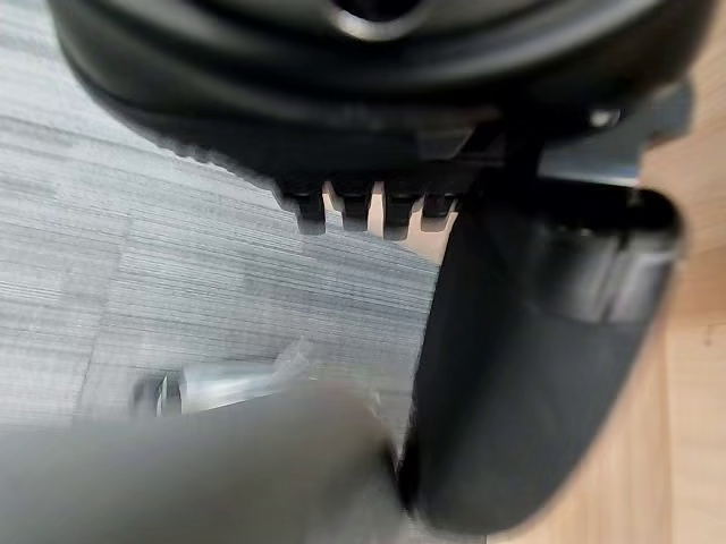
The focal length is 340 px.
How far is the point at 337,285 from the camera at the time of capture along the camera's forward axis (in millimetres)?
542

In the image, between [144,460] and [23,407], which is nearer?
[144,460]

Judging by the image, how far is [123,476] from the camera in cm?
6.6

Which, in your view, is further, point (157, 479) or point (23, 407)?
point (23, 407)

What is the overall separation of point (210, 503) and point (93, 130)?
0.583m

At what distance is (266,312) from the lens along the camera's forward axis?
495mm

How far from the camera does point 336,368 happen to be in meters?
0.516

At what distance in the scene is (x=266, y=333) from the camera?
0.490 m

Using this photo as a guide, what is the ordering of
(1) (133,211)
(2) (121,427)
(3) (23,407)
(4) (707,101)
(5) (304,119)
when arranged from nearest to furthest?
(5) (304,119) → (2) (121,427) → (4) (707,101) → (3) (23,407) → (1) (133,211)

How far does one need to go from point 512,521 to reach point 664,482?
75.0 cm

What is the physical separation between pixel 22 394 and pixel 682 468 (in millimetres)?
950

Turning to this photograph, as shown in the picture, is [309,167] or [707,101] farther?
[707,101]

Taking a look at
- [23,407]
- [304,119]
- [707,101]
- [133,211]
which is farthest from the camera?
[133,211]

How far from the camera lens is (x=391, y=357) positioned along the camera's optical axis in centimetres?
55.1

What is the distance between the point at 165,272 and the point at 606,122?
0.518m

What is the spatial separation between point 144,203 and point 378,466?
0.520 meters

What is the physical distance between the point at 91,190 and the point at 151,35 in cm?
54.1

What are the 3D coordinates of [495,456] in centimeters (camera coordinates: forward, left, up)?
(6.0, -2.1, -3.0)

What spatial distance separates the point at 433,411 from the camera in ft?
0.213

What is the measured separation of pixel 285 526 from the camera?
0.075 m

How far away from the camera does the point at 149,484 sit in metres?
0.068

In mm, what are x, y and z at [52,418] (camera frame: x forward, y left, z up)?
(387, 377, -151)

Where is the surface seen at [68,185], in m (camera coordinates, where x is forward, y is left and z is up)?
(0.435, 0.400, 0.134)
